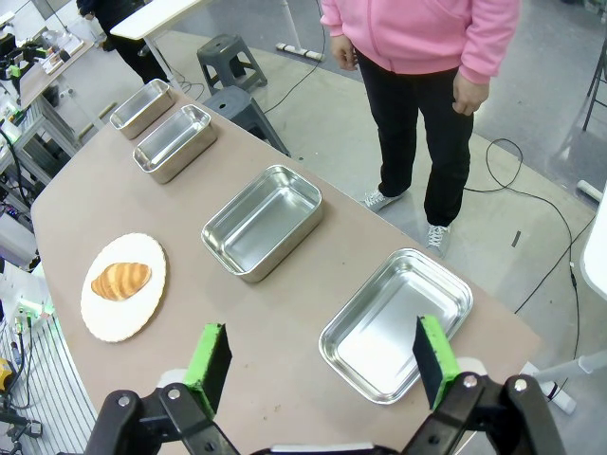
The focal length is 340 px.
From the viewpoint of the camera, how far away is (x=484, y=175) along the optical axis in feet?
4.929

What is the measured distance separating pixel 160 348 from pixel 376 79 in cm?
91.3

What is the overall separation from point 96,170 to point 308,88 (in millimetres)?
1694

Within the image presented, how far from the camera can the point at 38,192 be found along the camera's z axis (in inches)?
83.13

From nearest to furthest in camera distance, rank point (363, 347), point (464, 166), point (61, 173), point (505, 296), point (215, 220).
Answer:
point (363, 347) < point (215, 220) < point (61, 173) < point (464, 166) < point (505, 296)

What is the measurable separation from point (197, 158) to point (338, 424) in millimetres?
588

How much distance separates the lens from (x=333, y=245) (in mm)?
528

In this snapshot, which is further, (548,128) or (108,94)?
(108,94)

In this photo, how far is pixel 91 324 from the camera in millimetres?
556

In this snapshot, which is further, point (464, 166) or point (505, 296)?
point (505, 296)

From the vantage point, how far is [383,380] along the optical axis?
41.3 centimetres

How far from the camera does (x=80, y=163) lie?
34.12 inches

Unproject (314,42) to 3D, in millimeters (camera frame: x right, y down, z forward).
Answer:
(81, -1491, 2374)

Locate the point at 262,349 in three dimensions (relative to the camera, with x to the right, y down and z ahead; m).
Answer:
(-0.060, 0.166, 0.474)

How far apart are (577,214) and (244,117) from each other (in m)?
1.668

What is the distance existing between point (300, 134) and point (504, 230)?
1.250 metres

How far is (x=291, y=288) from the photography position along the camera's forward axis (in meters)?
0.511

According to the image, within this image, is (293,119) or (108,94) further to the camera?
(108,94)

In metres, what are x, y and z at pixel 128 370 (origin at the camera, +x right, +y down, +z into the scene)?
(-0.303, 0.235, 0.508)

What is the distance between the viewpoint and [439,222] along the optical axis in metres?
1.362

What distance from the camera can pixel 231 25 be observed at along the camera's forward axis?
299.8 cm

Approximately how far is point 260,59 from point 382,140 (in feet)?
5.897

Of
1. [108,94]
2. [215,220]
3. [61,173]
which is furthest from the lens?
[108,94]
